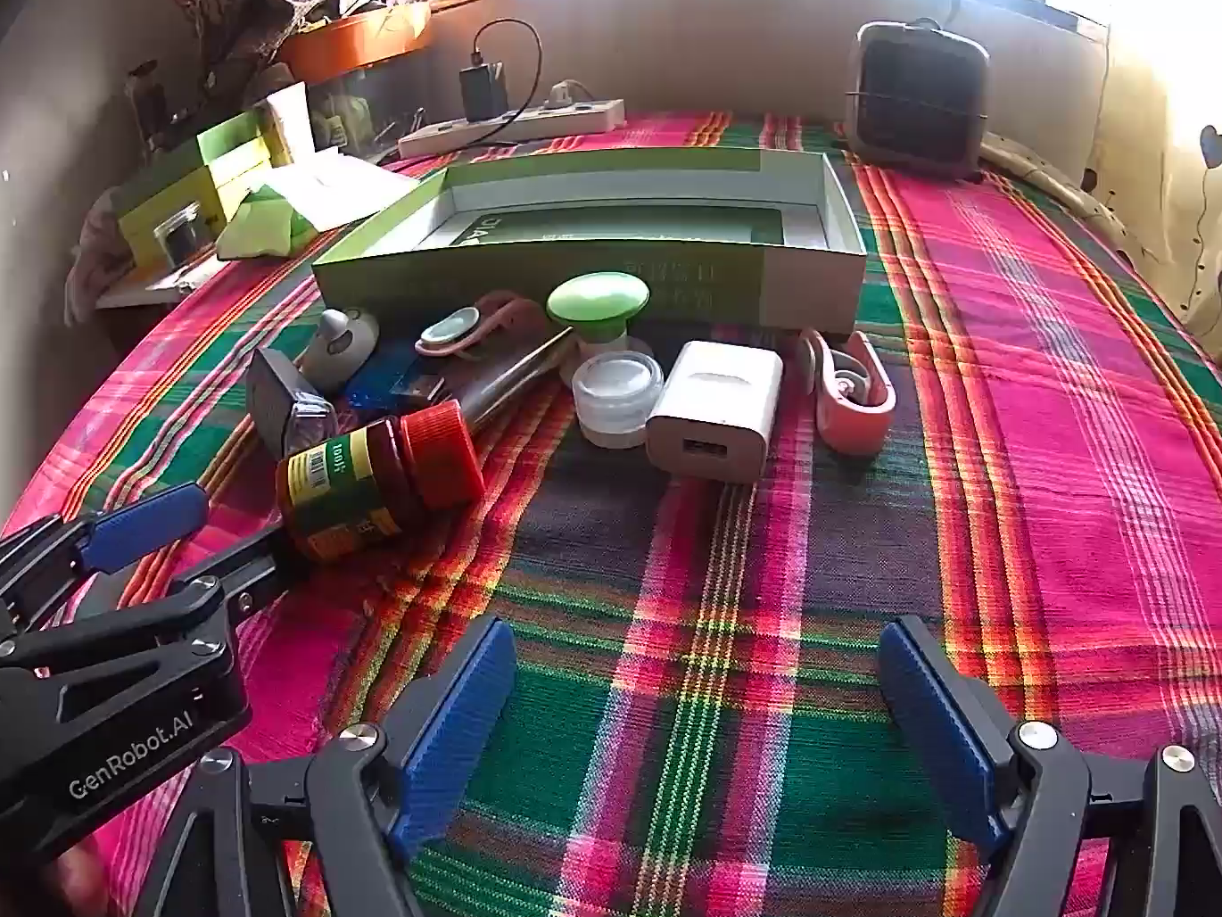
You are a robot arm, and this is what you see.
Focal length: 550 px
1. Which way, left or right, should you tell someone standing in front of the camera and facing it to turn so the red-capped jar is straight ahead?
right
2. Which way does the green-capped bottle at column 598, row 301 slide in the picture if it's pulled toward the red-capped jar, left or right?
left
